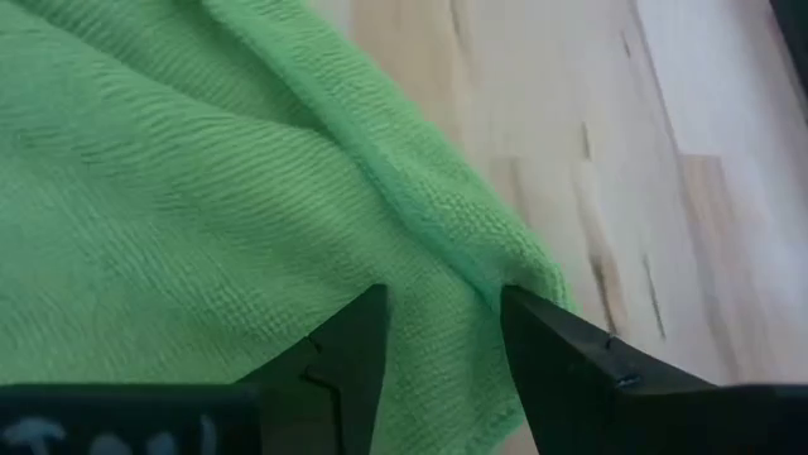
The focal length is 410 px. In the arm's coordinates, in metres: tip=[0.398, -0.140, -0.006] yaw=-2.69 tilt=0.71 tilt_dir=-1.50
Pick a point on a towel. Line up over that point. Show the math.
Towel: pixel (455, 240)
Going straight down, the gripper lands at: (441, 300)
Error right in the picture ≈ 0.001 m
Error up in the picture ≈ 0.016 m
Picture right, in the arm's axes = (cos(yaw), sin(yaw)) = (cos(-2.69), sin(-2.69)) = (-0.900, -0.436)
Picture up, in the arm's axes = (-sin(yaw), cos(yaw)) = (0.436, -0.900)
Move = error right × picture right + error up × picture up = 0.001 × (-0.900, -0.436) + 0.016 × (0.436, -0.900) = (0.006, -0.015) m
Goal = tip + move = (0.398, -0.140) + (0.006, -0.015) = (0.404, -0.155) m
Length of the move = √(0.006² + (-0.015)²) = 0.016 m
Lined up already (within 0.02 m)? 0.016 < 0.02, so yes
